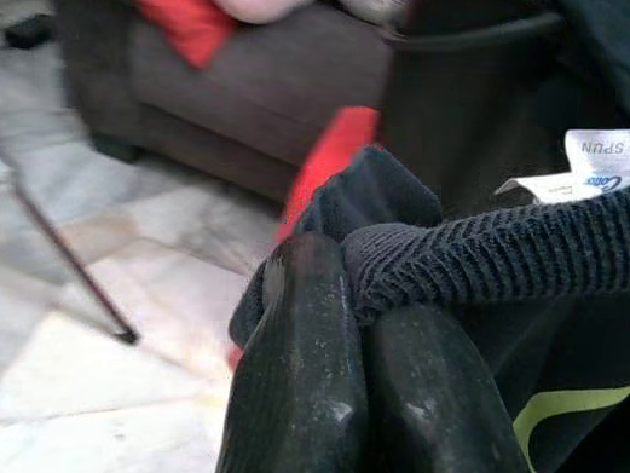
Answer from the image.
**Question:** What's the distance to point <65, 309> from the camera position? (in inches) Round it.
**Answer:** 34 in from the camera.

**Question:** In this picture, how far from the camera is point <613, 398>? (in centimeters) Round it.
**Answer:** Its depth is about 11 cm.

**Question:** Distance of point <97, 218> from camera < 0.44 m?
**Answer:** no

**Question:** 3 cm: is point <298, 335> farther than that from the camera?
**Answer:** yes

